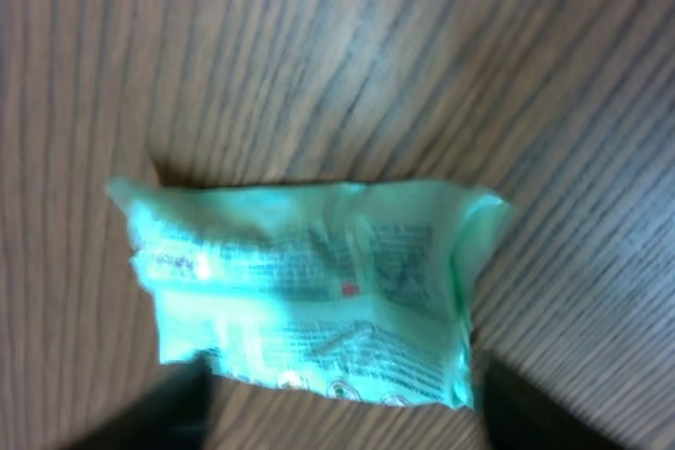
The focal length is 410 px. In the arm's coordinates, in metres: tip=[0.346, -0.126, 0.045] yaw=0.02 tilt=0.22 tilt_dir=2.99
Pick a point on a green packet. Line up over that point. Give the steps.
Green packet: at (305, 279)
Where the gripper would land: (374, 277)
Gap right in the picture ≈ -0.024 m
Gap up in the picture ≈ -0.003 m
Picture right, in the arm's axes = (cos(yaw), sin(yaw)) = (cos(0.02), sin(0.02)) = (1.000, 0.020)
Picture up, in the arm's axes = (-sin(yaw), cos(yaw)) = (-0.020, 1.000)
Move = gap right · picture right + gap up · picture up = -0.024 · (1.000, 0.020) + (-0.003) · (-0.020, 1.000) = (-0.024, -0.003) m
Target = tip + move = (0.346, -0.126) + (-0.024, -0.003) = (0.322, -0.129) m
Length of the move = √((-0.024)² + (-0.003)²) = 0.024 m
Lined up to begin with (within 0.02 m)? 0.024 ≥ 0.02, so no
